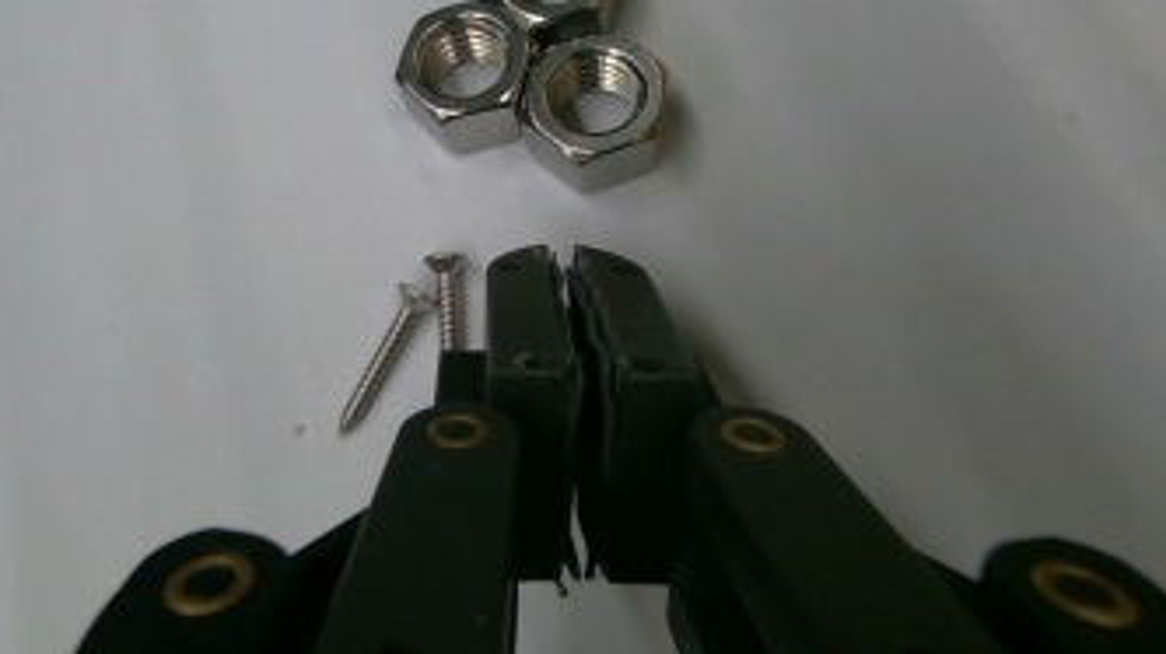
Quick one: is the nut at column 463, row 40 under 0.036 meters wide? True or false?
true
